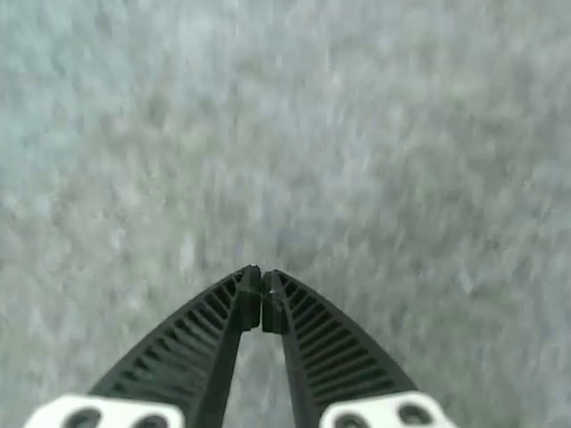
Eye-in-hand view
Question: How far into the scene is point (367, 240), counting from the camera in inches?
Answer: Roughly 5.8 in from the viewpoint.

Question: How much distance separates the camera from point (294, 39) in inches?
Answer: 6.5 in from the camera.

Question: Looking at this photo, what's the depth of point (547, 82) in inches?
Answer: 6.4 in or so.

